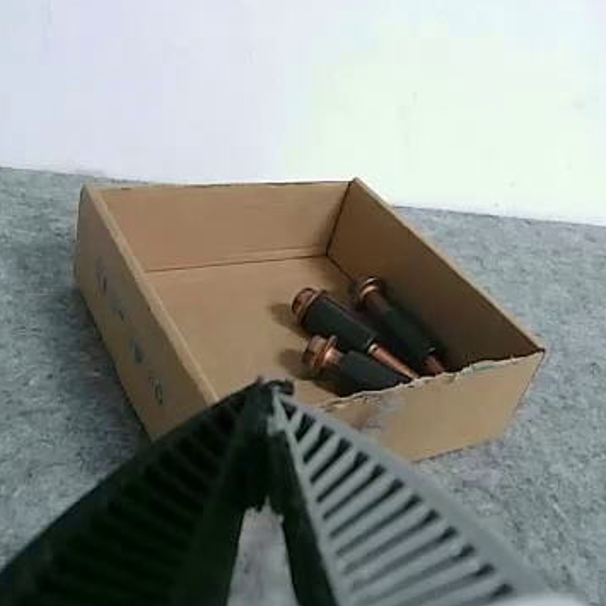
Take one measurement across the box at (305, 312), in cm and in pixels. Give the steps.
True size ≈ 19.3 cm
Edges: (82, 293), (526, 331)
Size in the image = √((526 - 82)² + (331 - 293)²) = 446 px
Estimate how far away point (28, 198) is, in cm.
41.6
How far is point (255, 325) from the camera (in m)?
0.36
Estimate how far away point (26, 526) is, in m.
0.25
